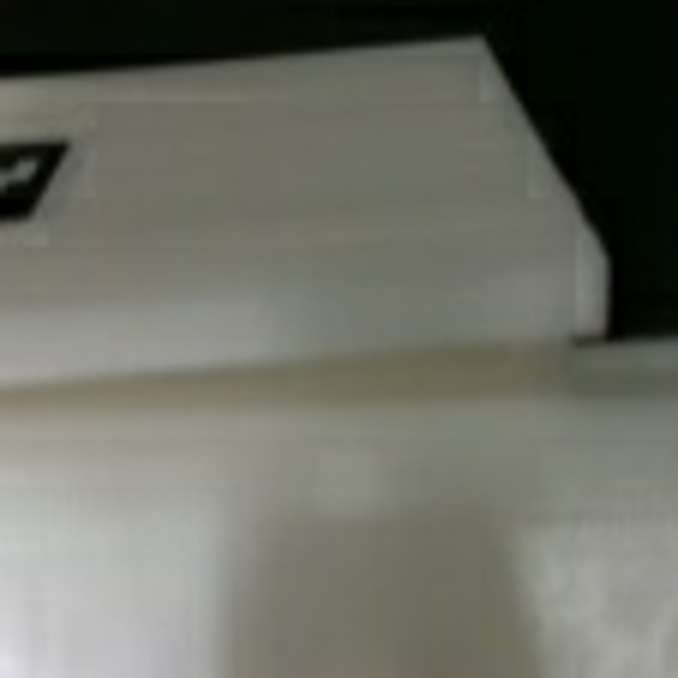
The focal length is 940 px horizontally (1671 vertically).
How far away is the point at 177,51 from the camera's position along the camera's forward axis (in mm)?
132

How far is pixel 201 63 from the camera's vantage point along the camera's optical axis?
0.133m

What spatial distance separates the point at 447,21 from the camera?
0.133 m

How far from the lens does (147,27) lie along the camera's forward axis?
0.131m

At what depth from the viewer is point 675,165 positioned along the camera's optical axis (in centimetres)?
13.8

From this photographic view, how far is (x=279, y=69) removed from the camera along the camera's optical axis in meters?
0.130

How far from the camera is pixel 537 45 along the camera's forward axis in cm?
13.4

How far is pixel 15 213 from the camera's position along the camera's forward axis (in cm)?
9.9

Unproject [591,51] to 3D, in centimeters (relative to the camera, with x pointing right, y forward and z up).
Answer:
(3.5, 13.5, 2.3)

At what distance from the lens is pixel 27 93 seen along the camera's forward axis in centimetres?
12.7
